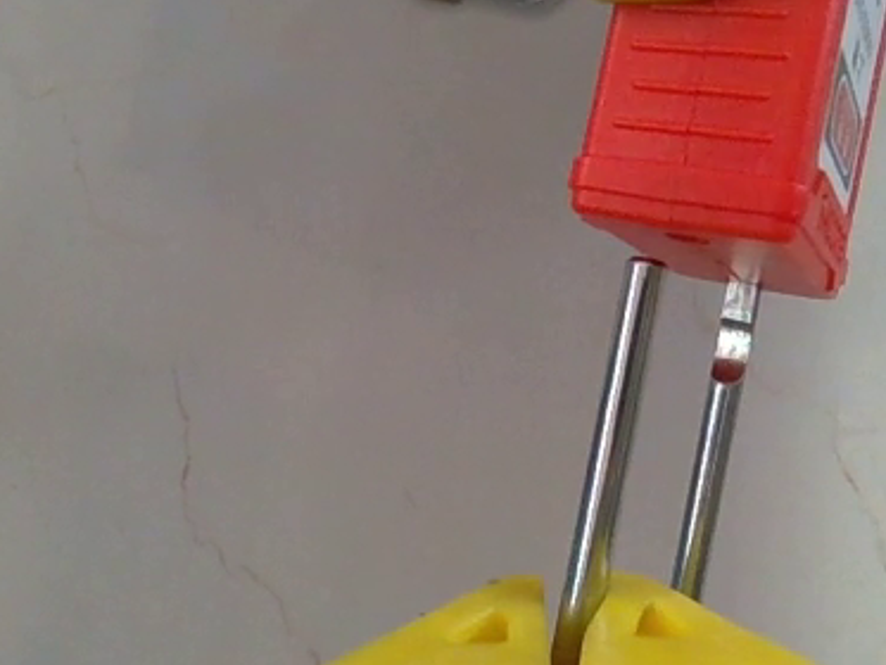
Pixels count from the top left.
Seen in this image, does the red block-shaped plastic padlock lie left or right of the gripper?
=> right
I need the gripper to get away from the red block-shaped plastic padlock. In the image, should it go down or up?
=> down
